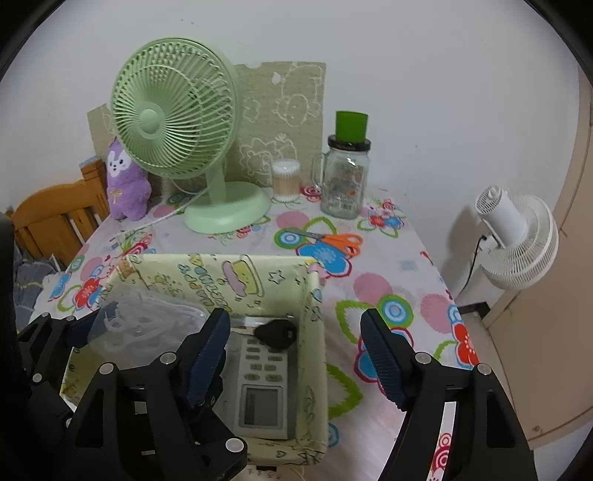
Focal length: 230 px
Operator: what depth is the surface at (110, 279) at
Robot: Estimated at 16.5 cm.
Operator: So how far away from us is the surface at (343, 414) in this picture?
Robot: Depth: 17.0 cm.
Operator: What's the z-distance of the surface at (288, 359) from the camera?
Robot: That's 19.0 cm.
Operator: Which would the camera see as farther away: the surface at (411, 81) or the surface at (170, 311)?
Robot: The more distant is the surface at (411, 81).
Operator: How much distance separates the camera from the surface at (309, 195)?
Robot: The surface at (309, 195) sits about 46.9 cm away.
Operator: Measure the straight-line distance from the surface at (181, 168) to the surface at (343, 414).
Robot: Roughly 35.6 cm in a straight line.
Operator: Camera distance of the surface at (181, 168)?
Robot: Roughly 27.9 cm from the viewpoint.
